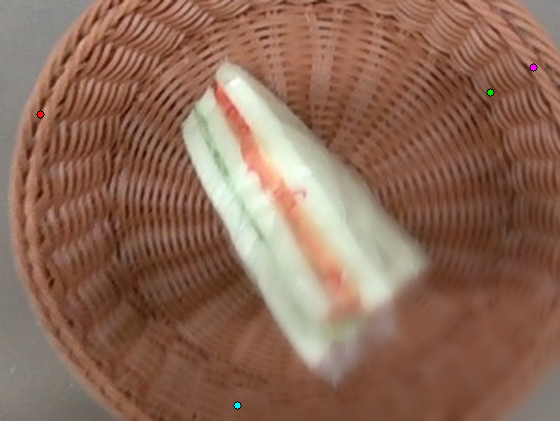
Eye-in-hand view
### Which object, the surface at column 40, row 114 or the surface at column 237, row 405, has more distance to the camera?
surface at column 237, row 405

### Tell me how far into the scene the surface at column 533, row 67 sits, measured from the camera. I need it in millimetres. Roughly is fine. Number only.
318

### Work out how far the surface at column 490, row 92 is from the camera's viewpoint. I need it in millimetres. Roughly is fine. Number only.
363

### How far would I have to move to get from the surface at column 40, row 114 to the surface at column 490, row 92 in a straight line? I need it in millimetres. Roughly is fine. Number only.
221

